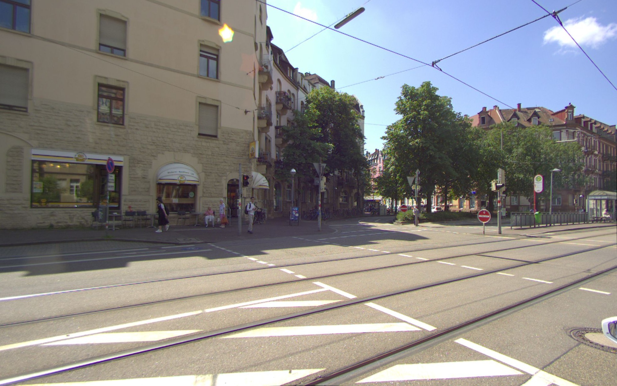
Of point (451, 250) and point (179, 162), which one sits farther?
point (179, 162)

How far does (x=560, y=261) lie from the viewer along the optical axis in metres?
8.19

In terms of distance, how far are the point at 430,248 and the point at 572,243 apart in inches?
255

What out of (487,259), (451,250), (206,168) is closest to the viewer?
(487,259)

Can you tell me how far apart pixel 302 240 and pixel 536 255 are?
769cm

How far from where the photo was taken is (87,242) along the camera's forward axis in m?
11.5

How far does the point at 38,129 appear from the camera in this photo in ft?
47.8

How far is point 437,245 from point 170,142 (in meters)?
14.9

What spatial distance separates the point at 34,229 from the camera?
13729 millimetres

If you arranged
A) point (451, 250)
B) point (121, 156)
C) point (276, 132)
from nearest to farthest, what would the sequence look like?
1. point (451, 250)
2. point (121, 156)
3. point (276, 132)

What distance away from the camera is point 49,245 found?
10.8m

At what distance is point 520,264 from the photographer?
774cm

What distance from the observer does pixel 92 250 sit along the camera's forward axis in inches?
409

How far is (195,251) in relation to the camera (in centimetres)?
1001

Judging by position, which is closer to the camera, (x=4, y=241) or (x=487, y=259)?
(x=487, y=259)

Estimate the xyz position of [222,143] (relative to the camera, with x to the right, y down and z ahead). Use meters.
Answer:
(-5.52, -3.08, 19.66)

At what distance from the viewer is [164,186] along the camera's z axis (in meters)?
22.5

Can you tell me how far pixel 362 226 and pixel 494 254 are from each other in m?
11.8

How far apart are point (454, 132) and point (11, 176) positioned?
35.4m

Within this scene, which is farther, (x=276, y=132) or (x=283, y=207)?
(x=283, y=207)

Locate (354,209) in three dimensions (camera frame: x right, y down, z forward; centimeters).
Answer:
(601, 187, 4368)

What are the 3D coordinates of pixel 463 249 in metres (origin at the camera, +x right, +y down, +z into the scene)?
(4.99, 1.70, 10.33)

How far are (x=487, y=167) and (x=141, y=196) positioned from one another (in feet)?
109
